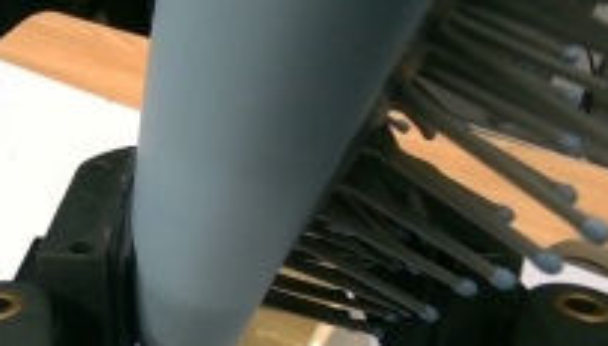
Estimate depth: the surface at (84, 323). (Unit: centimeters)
The surface at (84, 323) sits about 7.6 cm away.
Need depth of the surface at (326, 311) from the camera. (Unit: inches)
Approximately 3.7 in.
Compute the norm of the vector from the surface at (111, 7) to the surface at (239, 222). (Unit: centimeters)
~168.5 cm
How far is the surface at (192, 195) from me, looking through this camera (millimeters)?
66 mm, roughly.
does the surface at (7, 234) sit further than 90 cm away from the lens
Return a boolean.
False
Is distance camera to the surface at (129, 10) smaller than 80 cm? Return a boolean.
False
